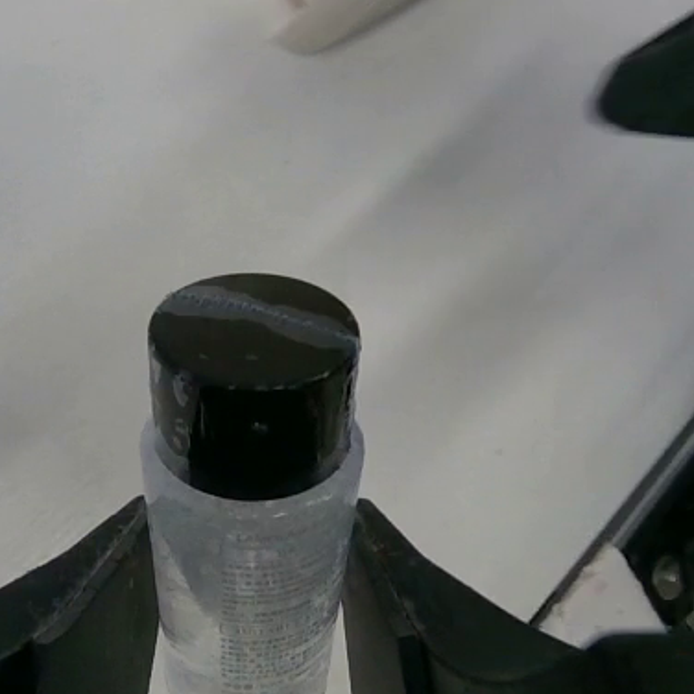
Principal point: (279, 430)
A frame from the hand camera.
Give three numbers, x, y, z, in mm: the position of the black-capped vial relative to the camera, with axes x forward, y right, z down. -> (97, -4, 1)
